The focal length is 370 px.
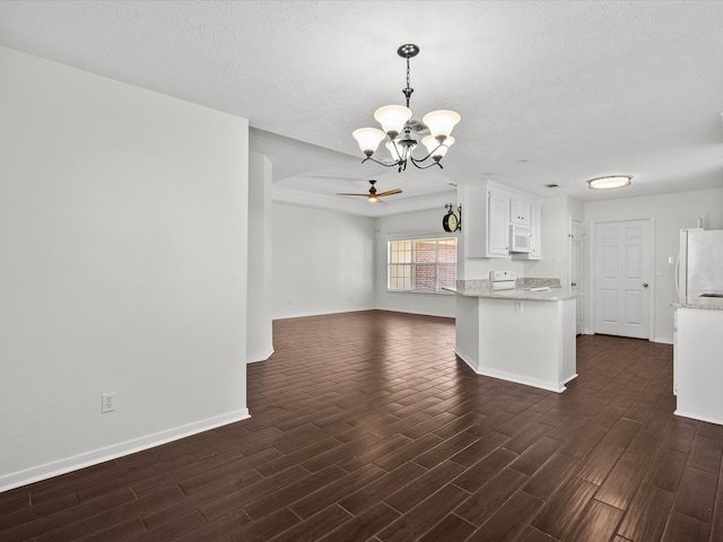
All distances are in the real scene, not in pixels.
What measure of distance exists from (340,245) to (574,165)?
6.00 m

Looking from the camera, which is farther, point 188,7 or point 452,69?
point 452,69

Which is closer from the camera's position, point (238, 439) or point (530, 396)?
point (238, 439)

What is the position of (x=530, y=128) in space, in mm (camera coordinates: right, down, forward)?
(1504, -1272, 3299)

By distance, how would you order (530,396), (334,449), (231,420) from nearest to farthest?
(334,449) → (231,420) → (530,396)

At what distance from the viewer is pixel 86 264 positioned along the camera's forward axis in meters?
2.37

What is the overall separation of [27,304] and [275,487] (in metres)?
1.81

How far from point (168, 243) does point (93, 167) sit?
2.13 ft

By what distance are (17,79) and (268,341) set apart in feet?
12.2

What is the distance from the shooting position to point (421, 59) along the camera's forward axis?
2193 mm

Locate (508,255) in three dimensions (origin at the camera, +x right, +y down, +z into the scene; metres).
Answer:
(2.37, -0.25, 5.96)

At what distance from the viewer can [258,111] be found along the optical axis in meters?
2.94

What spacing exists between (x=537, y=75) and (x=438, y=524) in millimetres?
2659

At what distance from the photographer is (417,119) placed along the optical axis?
3033 millimetres

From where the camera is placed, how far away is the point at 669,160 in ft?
13.9

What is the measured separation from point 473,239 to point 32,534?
5085 mm

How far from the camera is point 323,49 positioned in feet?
6.88

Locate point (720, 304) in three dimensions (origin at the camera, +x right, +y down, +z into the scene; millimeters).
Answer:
(2984, 277, 3082)

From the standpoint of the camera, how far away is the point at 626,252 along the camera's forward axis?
6.53 metres

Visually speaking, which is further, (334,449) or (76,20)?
(334,449)

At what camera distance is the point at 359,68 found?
7.55 feet

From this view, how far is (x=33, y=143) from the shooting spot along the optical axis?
2199mm

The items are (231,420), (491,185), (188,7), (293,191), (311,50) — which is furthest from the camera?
(293,191)
